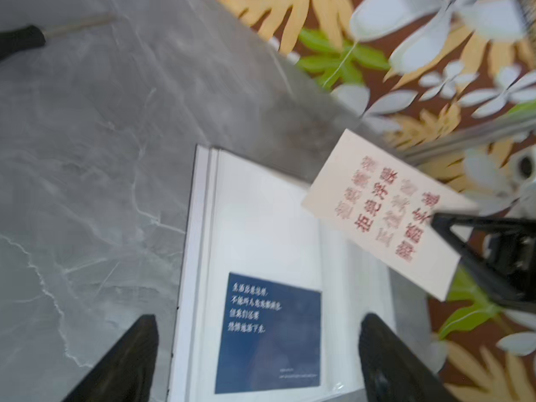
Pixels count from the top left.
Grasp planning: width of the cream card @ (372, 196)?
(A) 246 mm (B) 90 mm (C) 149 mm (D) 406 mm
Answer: B
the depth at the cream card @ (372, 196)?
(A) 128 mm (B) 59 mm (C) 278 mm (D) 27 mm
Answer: C
